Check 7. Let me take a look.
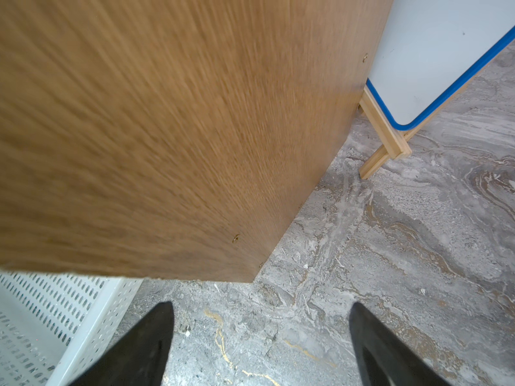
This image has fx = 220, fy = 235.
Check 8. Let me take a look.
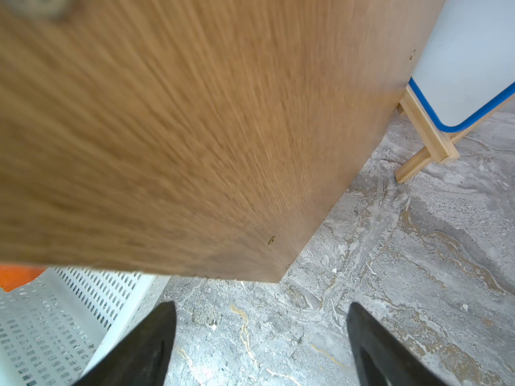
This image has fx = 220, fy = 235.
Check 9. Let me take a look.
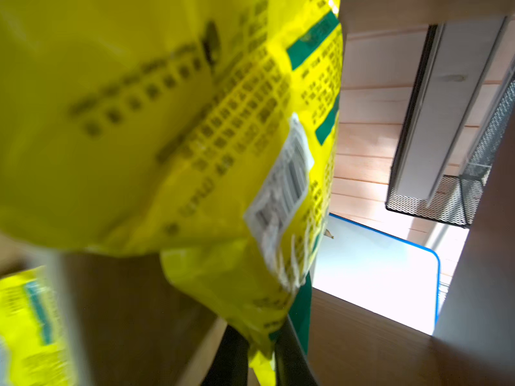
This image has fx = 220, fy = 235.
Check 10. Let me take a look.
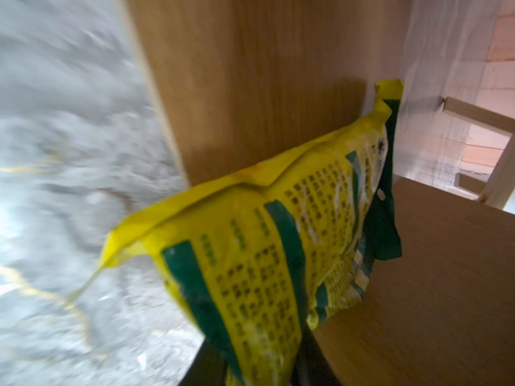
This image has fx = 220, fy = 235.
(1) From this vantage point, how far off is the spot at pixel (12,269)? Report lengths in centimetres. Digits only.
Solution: 7.7
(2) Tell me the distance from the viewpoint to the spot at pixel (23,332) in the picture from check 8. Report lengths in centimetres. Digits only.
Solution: 32.0
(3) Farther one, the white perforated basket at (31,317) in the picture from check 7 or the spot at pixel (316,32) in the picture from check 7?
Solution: white perforated basket at (31,317) in the picture from check 7
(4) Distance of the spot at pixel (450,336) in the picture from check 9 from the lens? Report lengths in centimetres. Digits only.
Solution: 21.4
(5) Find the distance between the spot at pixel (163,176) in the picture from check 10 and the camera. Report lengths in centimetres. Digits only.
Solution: 9.4
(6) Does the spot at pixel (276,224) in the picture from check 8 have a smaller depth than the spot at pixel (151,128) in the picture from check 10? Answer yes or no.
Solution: no
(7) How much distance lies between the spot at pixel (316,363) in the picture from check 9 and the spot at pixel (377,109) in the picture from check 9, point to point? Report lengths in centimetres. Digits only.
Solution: 38.9
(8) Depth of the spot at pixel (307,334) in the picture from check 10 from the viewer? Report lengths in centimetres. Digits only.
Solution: 7.6
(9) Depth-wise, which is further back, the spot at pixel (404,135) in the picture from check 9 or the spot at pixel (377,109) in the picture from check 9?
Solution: spot at pixel (377,109) in the picture from check 9
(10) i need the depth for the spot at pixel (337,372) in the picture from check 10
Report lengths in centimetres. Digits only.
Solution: 12.7
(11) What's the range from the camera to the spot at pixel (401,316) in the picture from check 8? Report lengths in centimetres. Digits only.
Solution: 25.7
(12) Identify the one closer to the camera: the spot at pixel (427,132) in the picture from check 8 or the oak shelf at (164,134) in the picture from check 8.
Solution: oak shelf at (164,134) in the picture from check 8
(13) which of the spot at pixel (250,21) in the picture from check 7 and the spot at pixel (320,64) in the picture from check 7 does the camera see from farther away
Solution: spot at pixel (320,64) in the picture from check 7
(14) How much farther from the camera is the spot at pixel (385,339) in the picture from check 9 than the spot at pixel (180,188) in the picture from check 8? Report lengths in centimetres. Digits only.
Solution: 18.7
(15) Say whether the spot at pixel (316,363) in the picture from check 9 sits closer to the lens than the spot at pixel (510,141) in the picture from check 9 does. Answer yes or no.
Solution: no
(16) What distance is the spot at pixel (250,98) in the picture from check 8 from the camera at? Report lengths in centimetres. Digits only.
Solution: 6.7
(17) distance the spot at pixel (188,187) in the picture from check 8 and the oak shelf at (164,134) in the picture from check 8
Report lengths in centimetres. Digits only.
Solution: 1.9
